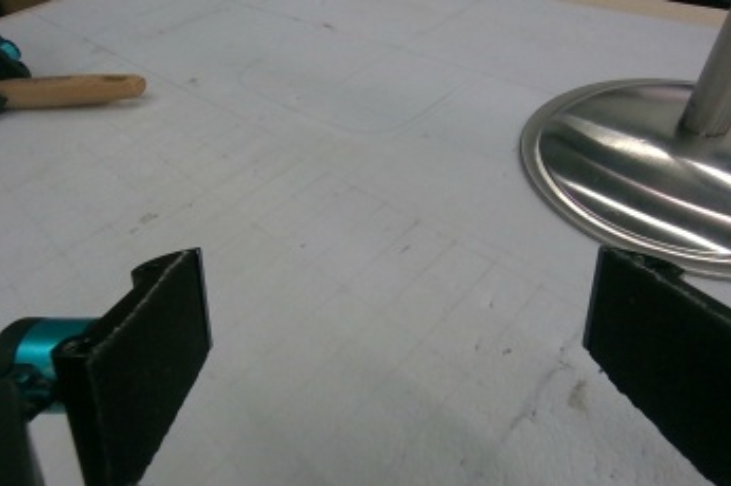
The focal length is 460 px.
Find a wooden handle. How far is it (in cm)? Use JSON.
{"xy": [91, 89], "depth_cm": 31.1}
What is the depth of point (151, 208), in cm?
23.4
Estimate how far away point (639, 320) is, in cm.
8.2
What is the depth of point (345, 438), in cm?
14.5
